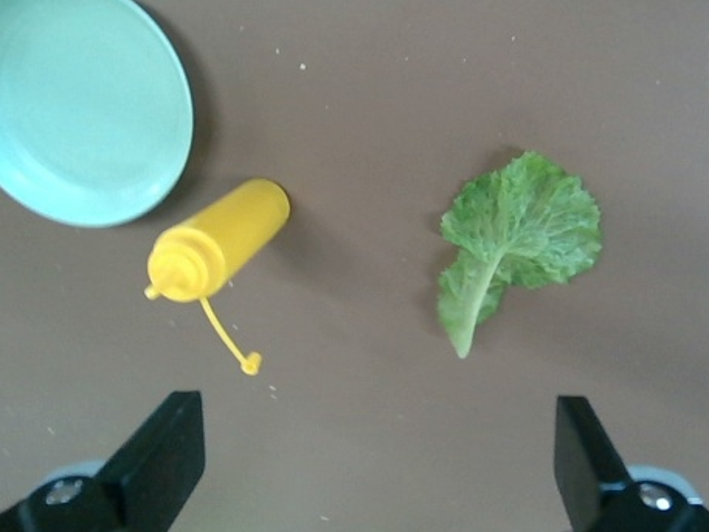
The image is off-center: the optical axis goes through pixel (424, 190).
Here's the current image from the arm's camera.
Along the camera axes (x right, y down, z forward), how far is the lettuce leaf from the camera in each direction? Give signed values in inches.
(3.0, 1.0, 18.4)
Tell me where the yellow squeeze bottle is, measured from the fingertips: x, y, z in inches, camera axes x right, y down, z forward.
(-4.9, -0.8, 7.6)
